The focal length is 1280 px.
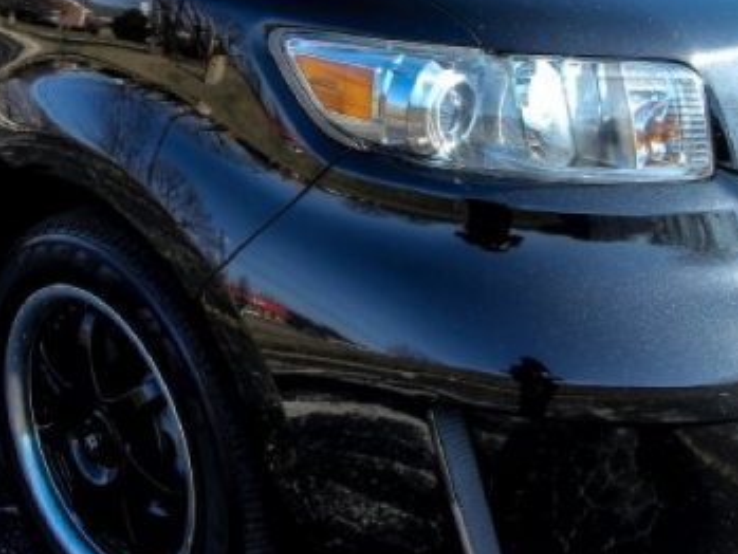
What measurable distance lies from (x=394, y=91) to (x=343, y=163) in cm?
12

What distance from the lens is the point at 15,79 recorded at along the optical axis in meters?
2.22

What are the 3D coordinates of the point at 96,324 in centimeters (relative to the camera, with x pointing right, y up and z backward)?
(-49, -9, -230)

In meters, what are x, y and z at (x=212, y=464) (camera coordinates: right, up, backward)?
(-0.24, -0.29, -2.01)

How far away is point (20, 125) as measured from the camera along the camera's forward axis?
2213 mm

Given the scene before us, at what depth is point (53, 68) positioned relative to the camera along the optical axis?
7.09 ft

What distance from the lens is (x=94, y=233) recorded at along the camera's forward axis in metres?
2.13

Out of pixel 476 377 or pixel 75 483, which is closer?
pixel 476 377

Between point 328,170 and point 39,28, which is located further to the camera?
point 39,28

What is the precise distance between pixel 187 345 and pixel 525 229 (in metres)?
0.58

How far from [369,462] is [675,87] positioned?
27.0 inches

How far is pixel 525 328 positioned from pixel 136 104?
0.74m

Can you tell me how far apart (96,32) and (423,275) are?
29.7 inches

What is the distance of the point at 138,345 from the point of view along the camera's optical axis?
213 cm

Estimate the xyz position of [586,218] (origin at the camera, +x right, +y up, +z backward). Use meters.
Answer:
(0.30, 0.08, -1.76)

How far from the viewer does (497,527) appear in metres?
1.80

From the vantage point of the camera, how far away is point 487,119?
1.80m

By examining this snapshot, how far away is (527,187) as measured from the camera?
177 centimetres

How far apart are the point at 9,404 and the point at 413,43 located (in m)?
1.18

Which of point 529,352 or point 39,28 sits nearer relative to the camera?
point 529,352

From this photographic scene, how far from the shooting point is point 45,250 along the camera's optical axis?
2222 millimetres
